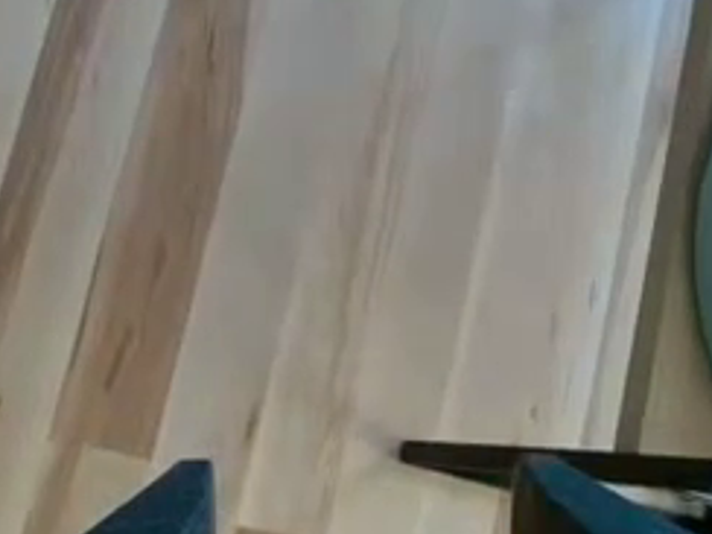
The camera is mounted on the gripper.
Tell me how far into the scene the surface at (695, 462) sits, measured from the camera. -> 29.3 centimeters.
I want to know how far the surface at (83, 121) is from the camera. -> 38.7 centimeters.
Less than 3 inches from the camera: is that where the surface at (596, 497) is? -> No.
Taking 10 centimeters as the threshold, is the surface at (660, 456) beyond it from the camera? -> Yes.
